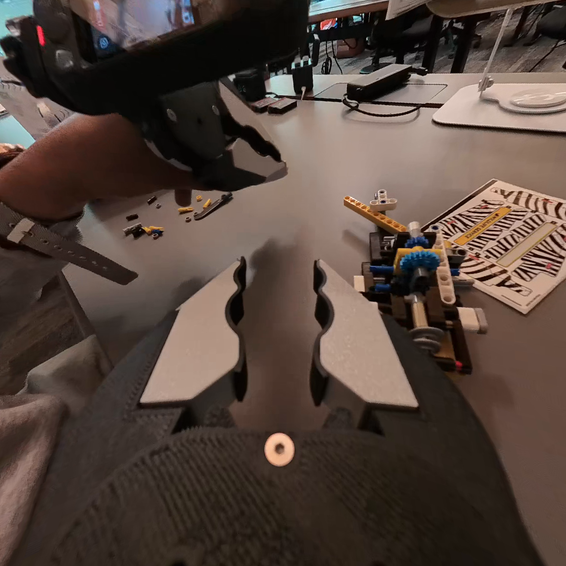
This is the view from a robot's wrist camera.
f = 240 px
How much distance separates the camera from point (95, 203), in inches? 16.4in.
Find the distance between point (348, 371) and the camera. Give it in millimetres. 71mm.
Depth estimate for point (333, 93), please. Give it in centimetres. 55.3cm.
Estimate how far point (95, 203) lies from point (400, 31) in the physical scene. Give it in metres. 1.846m.
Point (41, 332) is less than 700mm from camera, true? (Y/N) N.
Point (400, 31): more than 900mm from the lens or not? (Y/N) Y.
